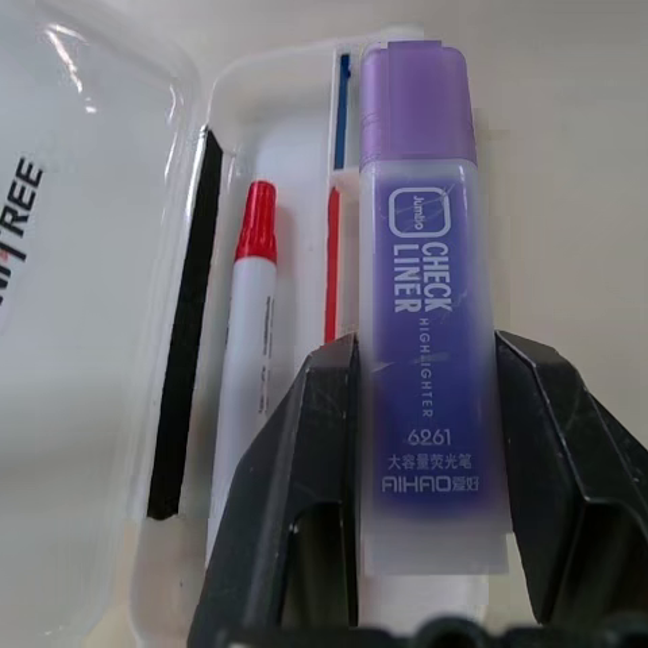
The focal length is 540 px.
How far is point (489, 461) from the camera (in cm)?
8.3
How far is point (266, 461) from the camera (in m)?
0.067
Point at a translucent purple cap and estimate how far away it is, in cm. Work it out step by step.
Pixel: (417, 105)
Opposite edges: (361, 104), (469, 101)
Apparent size = sqrt((469 - 361)^2 + (104 - 101)^2) = 108 px
True size: about 2.2 cm
Distance from the camera = focal length * true size / apparent size = 540 * 2.2 / 108 = 11.0 cm
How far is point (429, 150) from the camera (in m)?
0.102
